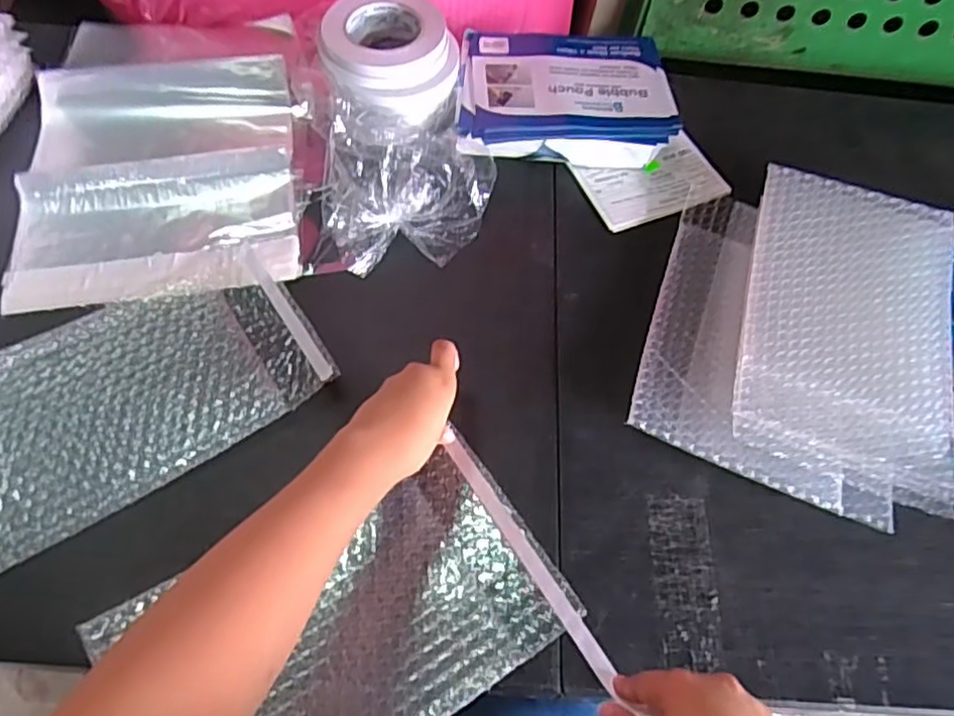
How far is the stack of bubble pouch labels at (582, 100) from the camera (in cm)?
72.5
